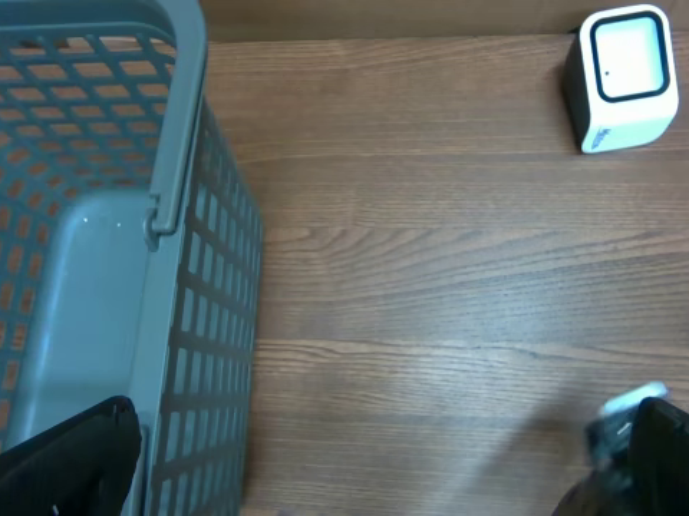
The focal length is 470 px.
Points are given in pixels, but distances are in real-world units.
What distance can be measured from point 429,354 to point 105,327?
345mm

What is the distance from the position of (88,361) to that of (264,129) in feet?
1.059

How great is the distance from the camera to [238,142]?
1.877 feet

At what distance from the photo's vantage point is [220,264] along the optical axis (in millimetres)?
357

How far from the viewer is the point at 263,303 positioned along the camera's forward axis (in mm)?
509

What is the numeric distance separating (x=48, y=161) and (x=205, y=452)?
0.339m

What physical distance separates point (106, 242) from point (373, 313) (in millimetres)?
312

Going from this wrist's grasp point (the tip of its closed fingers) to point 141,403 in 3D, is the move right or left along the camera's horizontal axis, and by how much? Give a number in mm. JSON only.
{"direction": "left", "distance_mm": 95}

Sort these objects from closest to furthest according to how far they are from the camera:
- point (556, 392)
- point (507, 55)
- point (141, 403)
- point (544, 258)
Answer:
point (141, 403)
point (556, 392)
point (544, 258)
point (507, 55)

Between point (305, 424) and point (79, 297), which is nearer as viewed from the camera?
point (305, 424)

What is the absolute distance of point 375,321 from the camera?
485 mm

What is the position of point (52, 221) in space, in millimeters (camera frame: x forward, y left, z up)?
(532, 319, 40)

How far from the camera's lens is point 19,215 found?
489 mm

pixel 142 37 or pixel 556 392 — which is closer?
pixel 142 37

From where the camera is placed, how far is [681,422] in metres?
0.071

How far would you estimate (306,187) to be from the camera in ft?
1.778

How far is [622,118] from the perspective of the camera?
0.447 m

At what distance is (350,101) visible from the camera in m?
0.567

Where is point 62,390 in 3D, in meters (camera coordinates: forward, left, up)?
(0.501, 0.291, -0.138)

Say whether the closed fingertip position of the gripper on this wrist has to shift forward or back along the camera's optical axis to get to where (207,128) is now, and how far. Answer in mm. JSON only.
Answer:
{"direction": "forward", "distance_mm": 227}

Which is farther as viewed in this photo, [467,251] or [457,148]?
[457,148]

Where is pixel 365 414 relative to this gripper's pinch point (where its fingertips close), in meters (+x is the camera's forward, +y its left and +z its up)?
(0.365, -0.015, -0.121)

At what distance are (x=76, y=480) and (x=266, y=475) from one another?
0.427 meters

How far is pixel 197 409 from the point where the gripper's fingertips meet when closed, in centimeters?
24.4

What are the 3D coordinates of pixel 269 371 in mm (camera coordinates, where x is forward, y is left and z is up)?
(487, 77, -118)

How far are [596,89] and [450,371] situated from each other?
321mm

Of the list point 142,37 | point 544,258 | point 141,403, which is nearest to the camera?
point 141,403
